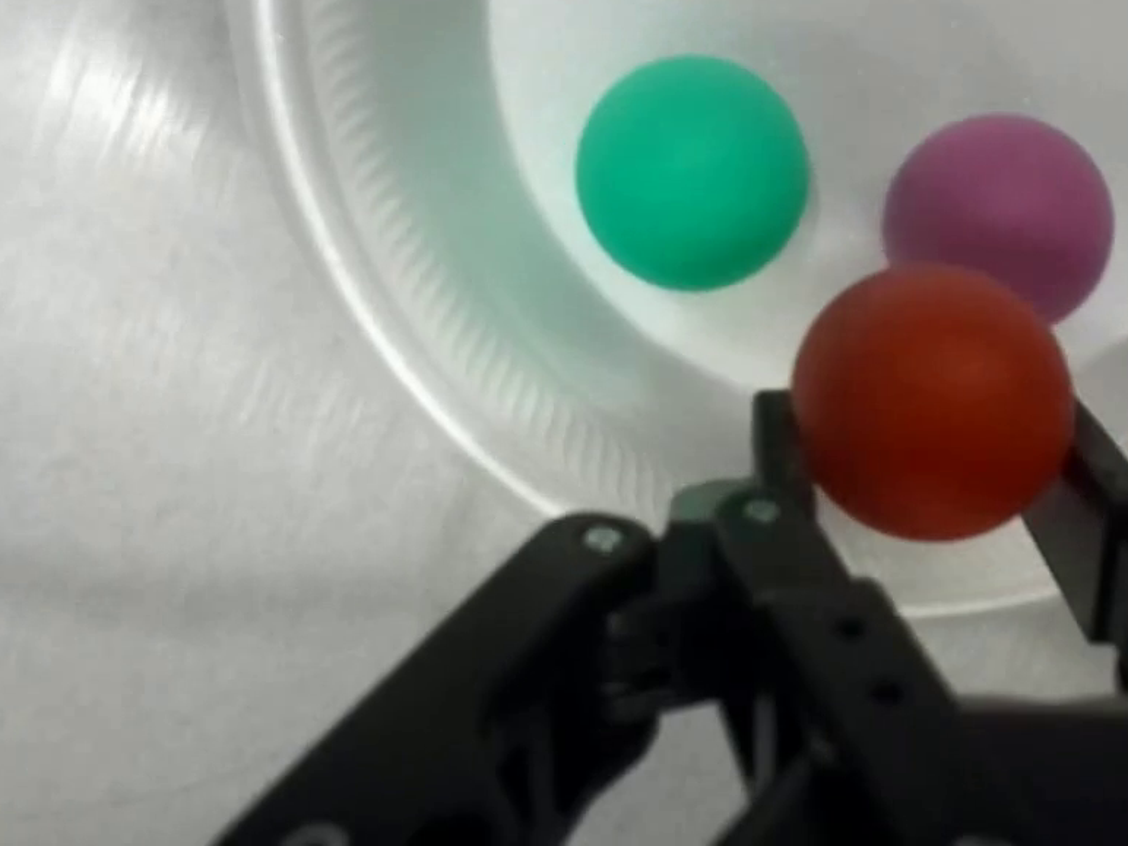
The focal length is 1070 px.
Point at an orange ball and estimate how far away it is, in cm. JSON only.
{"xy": [932, 401], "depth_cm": 13.6}
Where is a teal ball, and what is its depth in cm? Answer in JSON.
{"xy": [691, 176], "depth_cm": 17.2}
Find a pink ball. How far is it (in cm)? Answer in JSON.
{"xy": [998, 211], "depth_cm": 17.0}
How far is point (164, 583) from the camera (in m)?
0.22
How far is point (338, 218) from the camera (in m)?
0.18
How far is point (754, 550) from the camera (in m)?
0.12
